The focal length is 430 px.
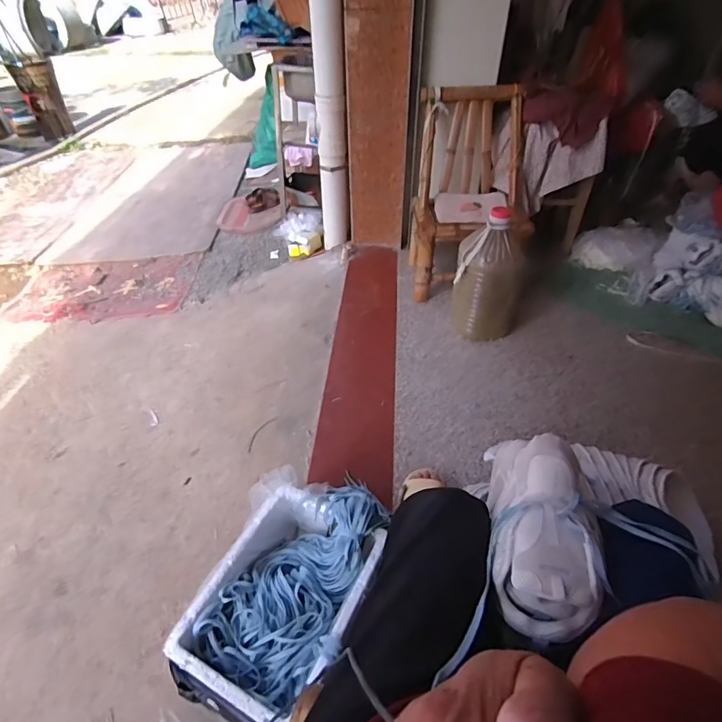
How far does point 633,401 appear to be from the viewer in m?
1.24

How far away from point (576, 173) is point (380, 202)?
2.404 ft

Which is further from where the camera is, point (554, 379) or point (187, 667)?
point (554, 379)

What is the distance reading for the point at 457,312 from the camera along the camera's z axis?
1.43 m

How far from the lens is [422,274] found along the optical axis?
1.54 meters

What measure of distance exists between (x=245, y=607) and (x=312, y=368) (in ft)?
2.48

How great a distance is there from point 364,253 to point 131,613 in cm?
146.0

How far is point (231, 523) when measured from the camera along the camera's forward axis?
104.5 centimetres

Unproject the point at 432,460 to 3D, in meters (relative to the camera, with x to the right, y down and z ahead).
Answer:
(0.181, 0.254, 1.098)

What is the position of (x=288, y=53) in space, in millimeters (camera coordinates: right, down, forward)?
(-339, -1439, 2016)

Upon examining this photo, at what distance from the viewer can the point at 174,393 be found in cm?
140.5

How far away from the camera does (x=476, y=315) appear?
4.510ft

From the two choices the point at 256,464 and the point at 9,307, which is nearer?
the point at 256,464

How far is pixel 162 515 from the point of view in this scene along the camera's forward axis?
1080 millimetres

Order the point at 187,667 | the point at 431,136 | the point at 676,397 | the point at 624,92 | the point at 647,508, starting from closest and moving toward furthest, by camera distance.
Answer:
the point at 647,508, the point at 187,667, the point at 676,397, the point at 431,136, the point at 624,92

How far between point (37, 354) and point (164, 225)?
974mm

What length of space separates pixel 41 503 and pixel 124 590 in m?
0.40

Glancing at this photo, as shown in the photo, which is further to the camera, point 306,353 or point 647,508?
point 306,353

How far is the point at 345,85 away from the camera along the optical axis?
1539mm

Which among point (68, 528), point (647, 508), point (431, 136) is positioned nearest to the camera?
point (647, 508)

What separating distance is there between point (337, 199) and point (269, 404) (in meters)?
0.98

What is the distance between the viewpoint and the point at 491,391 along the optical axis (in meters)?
1.27

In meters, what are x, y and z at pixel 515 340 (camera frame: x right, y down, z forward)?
(0.514, -0.067, 1.433)
